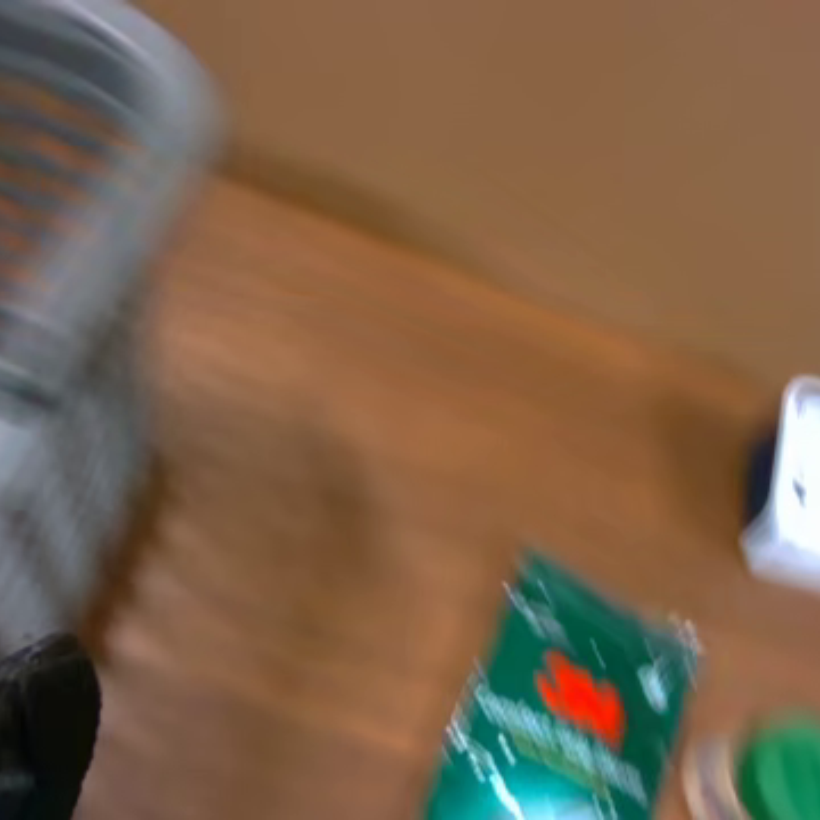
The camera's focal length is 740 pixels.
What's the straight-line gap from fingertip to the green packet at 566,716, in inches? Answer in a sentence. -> The gap from the gripper tips to the green packet at 566,716 is around 15.3 inches.
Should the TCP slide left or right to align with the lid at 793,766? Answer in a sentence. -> With the gripper as reference, the lid at 793,766 sits to the right.
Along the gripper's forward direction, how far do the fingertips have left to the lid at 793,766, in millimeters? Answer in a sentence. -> Along where the gripper points, the separation between its tips and the lid at 793,766 is 205 millimeters.
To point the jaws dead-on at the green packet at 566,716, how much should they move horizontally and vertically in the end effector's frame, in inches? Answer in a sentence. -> The gripper should go 2.1 inches to the right and 11.5 inches down.
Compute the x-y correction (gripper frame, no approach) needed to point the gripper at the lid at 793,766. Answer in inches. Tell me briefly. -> Shift 6.8 inches to the right and 11.0 inches down.
